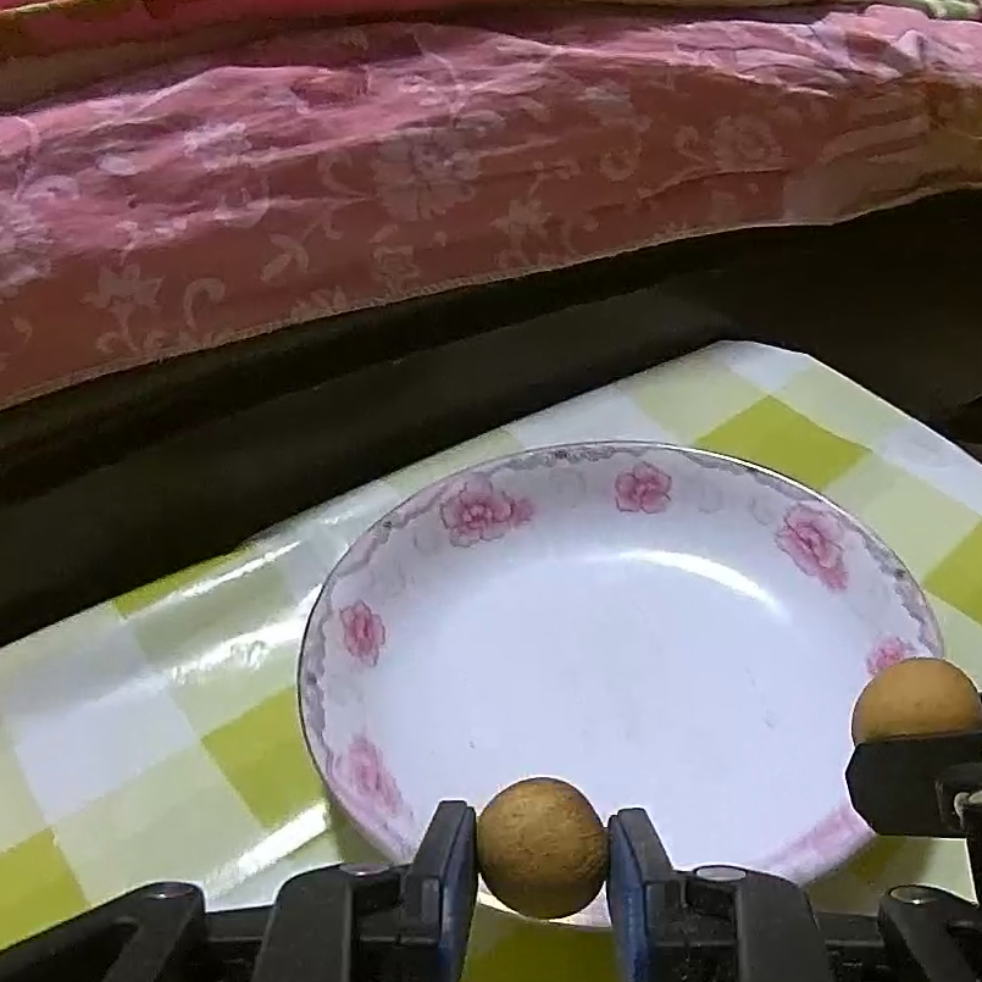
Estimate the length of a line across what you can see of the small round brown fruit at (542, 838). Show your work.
True size ≈ 2.2 cm
Edges: (542, 778), (542, 917)
Apparent size = 917 - 778 = 139 px
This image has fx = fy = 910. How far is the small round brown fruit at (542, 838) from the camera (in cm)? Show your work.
Depth = focal length * true size / apparent size = 910 * 2.2 / 139 = 14.4 cm
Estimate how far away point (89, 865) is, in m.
0.229
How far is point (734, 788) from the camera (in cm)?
24.1
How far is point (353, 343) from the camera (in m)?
0.334
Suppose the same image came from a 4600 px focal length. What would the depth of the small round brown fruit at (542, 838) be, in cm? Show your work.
Depth = focal length * true size / apparent size = 4600 * 2.2 / 139 = 72.8 cm
